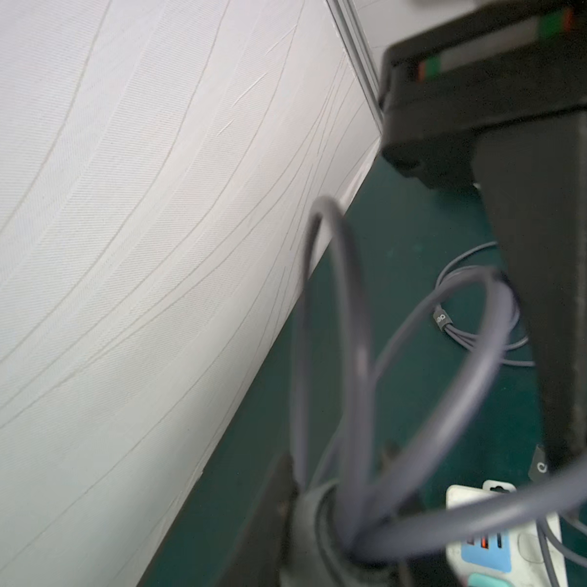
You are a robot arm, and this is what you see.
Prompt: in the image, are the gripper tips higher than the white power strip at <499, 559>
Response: Yes.

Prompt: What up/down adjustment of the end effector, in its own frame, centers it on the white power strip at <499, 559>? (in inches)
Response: Down: 7.3 inches.

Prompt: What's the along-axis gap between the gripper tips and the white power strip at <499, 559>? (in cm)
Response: 6.5 centimetres.

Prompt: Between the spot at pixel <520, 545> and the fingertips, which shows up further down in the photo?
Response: The spot at pixel <520, 545>.

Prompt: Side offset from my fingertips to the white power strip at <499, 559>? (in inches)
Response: Right: 5.0 inches.

